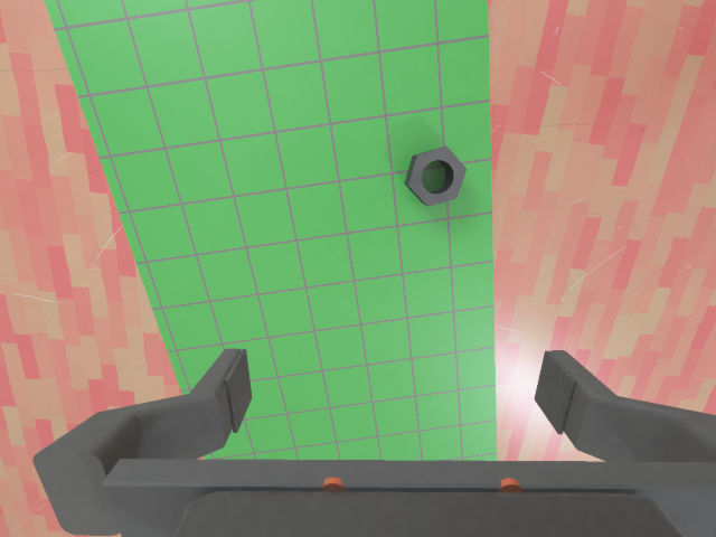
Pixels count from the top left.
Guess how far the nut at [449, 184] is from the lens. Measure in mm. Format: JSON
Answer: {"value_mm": 215}
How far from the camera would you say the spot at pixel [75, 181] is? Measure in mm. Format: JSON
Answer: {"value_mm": 220}
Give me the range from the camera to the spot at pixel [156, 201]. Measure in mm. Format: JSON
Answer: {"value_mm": 224}
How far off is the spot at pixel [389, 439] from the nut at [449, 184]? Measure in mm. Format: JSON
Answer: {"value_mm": 214}
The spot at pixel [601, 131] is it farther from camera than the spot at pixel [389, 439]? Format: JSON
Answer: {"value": false}
